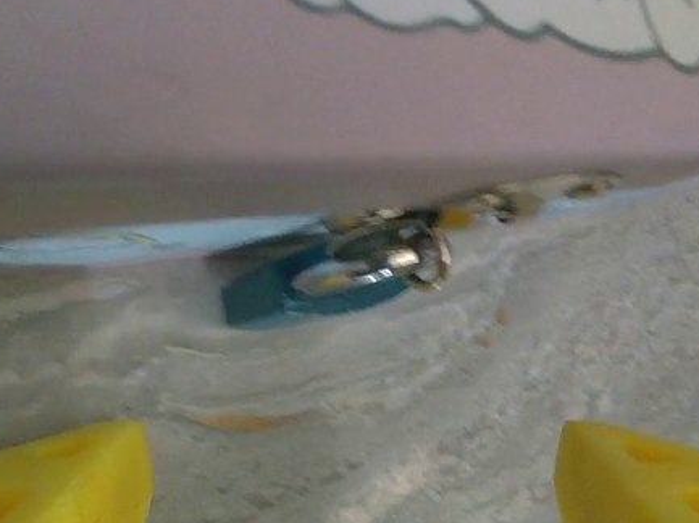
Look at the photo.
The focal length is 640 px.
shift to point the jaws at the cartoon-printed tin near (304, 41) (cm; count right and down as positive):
[0, -6]
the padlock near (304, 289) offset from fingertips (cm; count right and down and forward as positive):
[-1, -2, 1]
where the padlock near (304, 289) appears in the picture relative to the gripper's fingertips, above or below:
above
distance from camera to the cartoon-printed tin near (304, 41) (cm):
4
